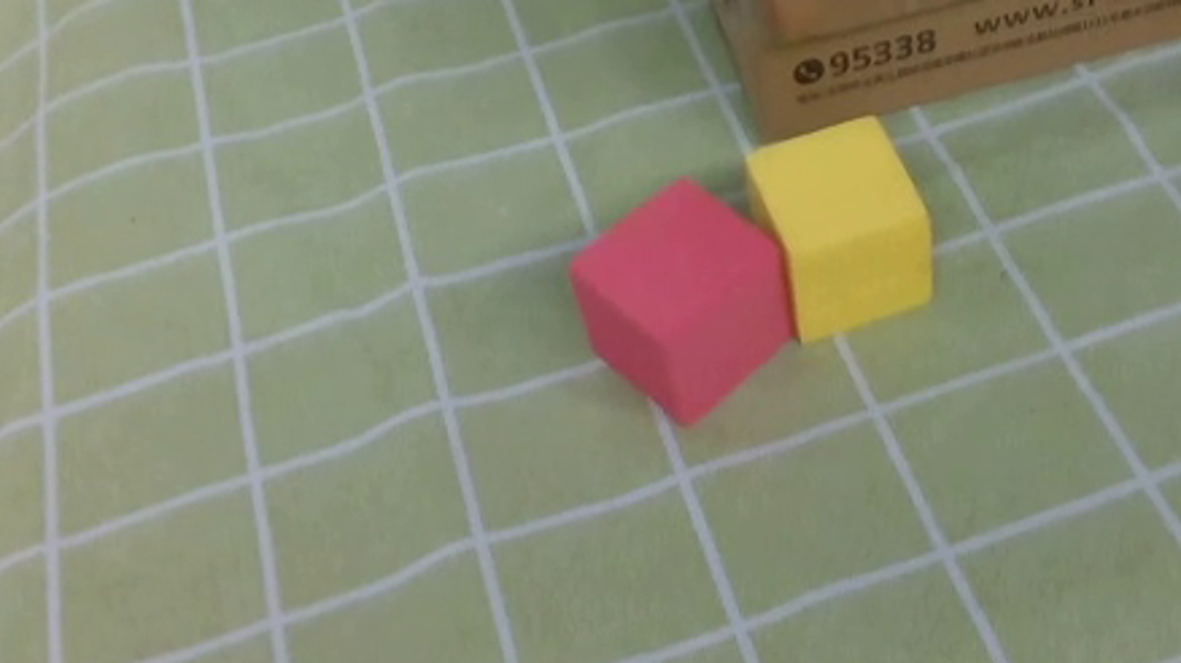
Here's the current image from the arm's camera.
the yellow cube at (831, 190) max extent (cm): 4.9
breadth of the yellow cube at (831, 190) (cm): 3.5
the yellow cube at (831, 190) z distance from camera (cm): 38.8
